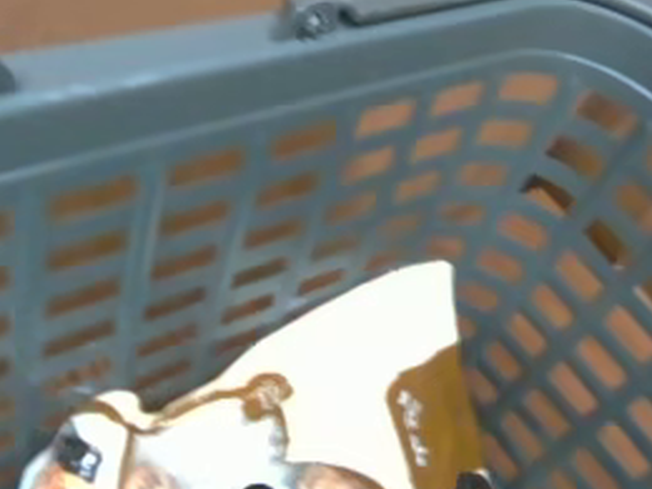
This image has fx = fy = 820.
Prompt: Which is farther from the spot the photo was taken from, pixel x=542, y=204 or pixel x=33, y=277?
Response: Pixel x=542, y=204

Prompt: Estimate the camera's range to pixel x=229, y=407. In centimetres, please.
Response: 34.7 centimetres

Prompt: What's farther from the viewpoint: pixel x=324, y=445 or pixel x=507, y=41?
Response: Pixel x=324, y=445

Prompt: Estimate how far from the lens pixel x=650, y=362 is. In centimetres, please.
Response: 35.2 centimetres

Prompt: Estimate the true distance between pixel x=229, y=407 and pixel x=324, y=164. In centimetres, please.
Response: 12.2 centimetres

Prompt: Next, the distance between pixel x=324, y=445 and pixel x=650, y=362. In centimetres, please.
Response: 14.7 centimetres

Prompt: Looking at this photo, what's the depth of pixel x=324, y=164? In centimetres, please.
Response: 28.4 centimetres

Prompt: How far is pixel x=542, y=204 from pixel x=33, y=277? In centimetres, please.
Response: 22.3 centimetres

